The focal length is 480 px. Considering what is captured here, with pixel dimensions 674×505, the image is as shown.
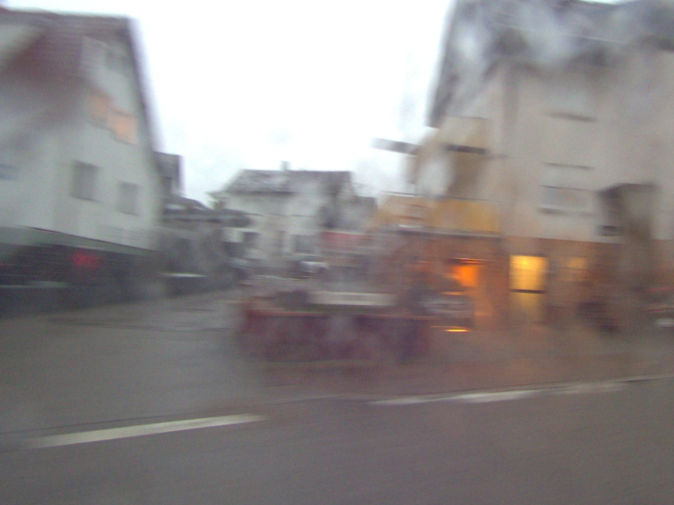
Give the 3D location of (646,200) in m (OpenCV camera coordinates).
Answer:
(8.67, -1.40, 12.85)

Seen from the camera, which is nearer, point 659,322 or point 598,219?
point 659,322

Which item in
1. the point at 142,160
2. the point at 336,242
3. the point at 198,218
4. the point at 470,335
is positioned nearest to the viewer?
the point at 336,242

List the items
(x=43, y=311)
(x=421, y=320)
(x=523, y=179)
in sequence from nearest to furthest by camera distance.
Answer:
(x=421, y=320)
(x=43, y=311)
(x=523, y=179)

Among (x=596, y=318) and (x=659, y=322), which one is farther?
(x=596, y=318)

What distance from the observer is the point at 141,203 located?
1907 cm

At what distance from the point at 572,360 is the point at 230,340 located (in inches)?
223

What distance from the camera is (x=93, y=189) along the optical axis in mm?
15607

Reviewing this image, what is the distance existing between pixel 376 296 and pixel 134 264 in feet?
30.4

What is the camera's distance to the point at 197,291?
1673 centimetres

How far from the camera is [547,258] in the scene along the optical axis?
13923 mm

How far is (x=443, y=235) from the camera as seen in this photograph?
13.7m

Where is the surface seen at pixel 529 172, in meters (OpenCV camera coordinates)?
(5.80, -2.31, 14.03)

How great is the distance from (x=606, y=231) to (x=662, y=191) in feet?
6.19

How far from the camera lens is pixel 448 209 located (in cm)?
1379

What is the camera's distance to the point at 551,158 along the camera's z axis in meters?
14.1

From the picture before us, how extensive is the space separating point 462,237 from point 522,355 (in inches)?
240

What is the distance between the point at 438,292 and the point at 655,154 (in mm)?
7254

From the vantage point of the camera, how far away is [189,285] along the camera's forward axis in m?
16.6

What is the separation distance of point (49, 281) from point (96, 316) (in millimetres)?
3285

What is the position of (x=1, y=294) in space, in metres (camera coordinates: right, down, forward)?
(-6.53, 0.79, 9.84)

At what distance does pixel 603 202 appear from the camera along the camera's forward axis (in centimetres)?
1411
